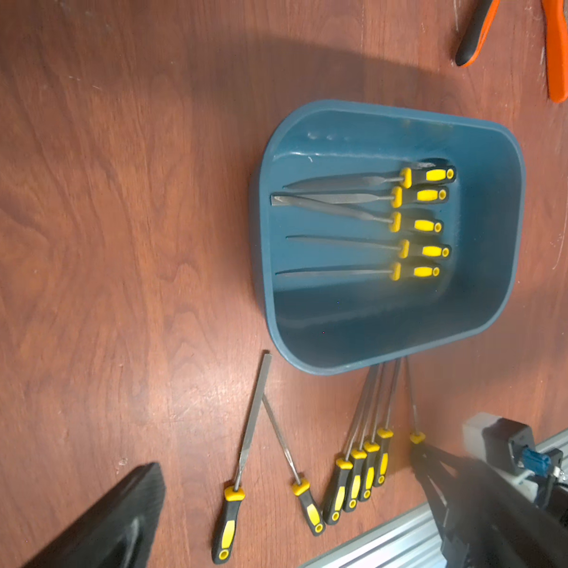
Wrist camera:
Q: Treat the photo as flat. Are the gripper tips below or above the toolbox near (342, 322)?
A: Below
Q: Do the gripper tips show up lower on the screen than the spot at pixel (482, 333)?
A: Yes
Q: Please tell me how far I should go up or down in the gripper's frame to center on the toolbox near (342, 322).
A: 66 mm down
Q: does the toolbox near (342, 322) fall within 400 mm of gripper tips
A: Yes
